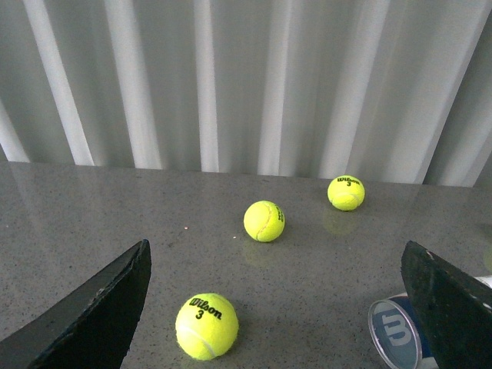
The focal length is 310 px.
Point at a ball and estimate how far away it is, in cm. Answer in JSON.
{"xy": [207, 324], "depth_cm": 30.9}
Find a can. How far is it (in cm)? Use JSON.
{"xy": [385, 317], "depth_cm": 33.8}
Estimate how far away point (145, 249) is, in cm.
9.6
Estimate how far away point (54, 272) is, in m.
0.43
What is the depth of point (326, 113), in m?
0.65
